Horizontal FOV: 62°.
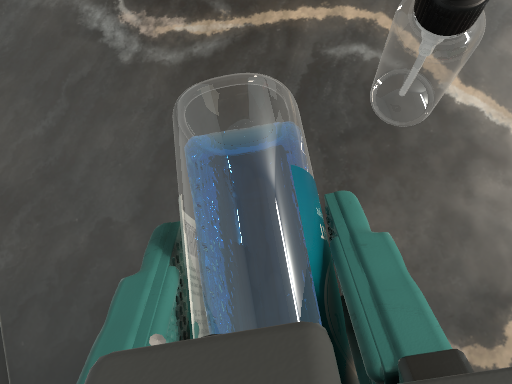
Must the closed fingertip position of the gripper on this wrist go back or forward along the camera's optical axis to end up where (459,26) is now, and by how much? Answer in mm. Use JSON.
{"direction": "forward", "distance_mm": 19}

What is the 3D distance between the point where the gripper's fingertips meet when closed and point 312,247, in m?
0.04

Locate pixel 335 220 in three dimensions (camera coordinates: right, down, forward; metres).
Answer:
(0.024, 0.009, 0.132)

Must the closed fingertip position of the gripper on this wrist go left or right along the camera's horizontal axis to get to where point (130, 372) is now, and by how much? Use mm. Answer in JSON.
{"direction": "left", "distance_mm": 16}

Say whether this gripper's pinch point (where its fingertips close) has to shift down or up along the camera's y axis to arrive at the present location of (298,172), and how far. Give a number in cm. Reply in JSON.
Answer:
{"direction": "up", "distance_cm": 2.3}

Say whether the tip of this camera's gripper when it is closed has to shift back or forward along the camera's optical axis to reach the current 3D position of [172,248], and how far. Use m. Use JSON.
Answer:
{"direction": "back", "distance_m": 0.020}

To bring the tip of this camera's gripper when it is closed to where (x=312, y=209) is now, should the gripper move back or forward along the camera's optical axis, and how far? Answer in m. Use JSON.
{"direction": "back", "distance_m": 0.030}

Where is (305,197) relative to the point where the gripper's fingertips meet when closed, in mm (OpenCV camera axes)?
(13, -16, -31)

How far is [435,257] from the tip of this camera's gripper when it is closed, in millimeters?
140

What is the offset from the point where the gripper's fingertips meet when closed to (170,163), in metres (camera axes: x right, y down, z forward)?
(-0.057, -0.036, 0.124)

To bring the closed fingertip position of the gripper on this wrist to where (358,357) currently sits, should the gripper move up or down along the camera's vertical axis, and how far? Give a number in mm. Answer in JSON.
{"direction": "down", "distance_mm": 26}

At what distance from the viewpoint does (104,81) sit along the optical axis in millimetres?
301

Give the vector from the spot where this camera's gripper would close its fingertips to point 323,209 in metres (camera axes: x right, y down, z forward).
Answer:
(0.040, -0.007, 0.106)

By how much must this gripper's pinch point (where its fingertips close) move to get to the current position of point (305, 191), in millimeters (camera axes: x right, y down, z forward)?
(14, -17, -30)

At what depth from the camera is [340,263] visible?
114 millimetres

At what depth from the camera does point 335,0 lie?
0.962 feet

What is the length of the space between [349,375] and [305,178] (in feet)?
0.18

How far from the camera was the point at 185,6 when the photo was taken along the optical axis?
0.31 meters
